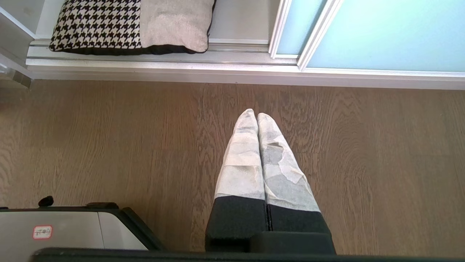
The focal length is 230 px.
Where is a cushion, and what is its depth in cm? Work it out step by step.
Location: (131, 25)
Opposite edges: (53, 27), (210, 27)
Apparent size = 210 - 53 = 157 px
Actual size ≈ 42.7 cm
Distance = focal length * actual size / apparent size = 230 * 42.7 / 157 = 62.6 cm
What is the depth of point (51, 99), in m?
0.773
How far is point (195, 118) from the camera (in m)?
0.767
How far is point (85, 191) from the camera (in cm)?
69.9
